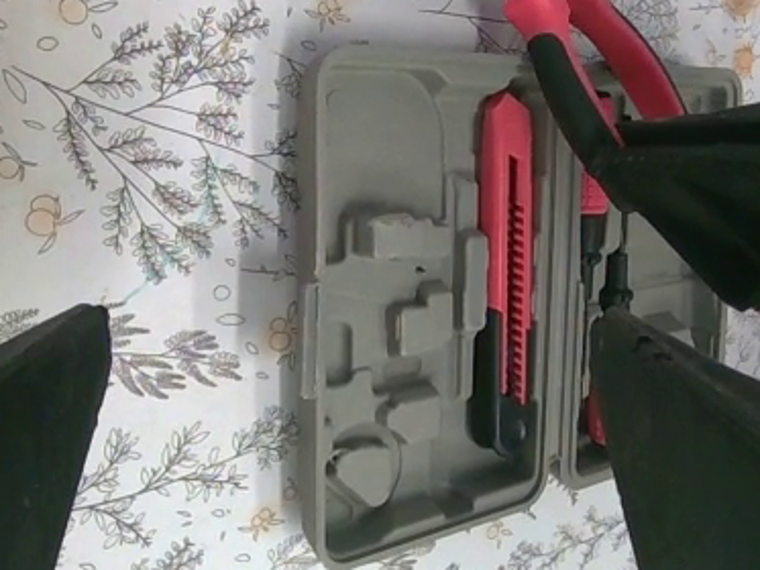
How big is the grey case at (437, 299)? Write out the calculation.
Physical size ≈ 20.4 cm
Endpoints: (415, 52), (459, 528)
Apparent size = √((459 - 415)² + (528 - 52)²) = 478 px
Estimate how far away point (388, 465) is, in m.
0.329
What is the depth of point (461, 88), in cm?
32.8
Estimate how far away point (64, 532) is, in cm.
12.8
